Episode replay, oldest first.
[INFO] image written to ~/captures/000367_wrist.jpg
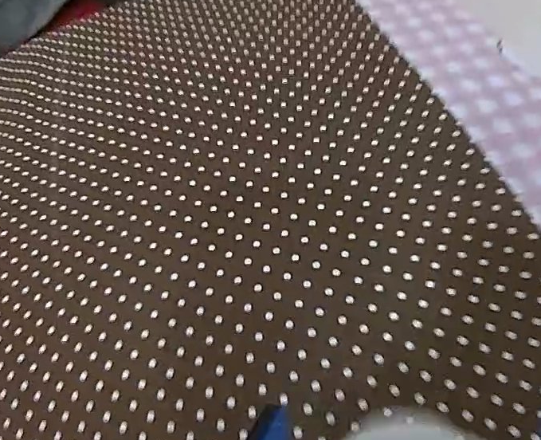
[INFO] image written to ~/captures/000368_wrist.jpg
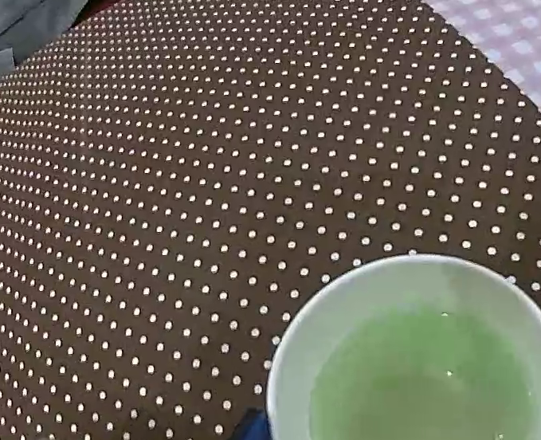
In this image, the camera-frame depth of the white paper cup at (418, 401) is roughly 129mm.
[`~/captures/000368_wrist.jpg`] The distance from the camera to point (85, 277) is 272mm.
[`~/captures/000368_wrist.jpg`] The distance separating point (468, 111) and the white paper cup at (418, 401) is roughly 180mm.
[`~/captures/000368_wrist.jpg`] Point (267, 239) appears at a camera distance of 243mm.
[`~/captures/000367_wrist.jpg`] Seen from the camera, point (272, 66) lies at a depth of 355mm.
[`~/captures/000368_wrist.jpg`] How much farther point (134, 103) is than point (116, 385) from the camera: 127mm.
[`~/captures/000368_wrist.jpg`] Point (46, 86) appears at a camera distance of 431mm.
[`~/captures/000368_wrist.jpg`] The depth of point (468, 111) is 251mm.
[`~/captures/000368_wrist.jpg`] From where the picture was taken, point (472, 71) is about 269mm away.
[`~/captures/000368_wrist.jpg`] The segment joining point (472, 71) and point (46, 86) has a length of 378mm.
